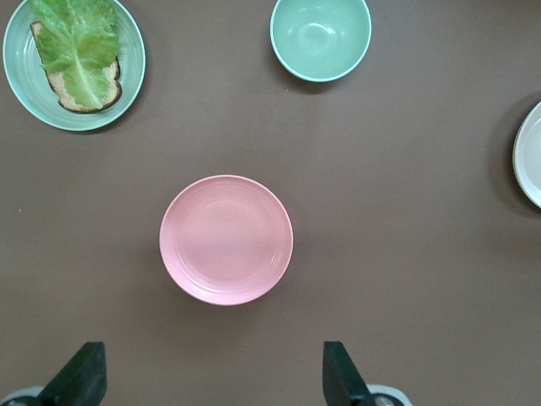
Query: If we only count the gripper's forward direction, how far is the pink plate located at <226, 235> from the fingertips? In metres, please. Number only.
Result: 0.407
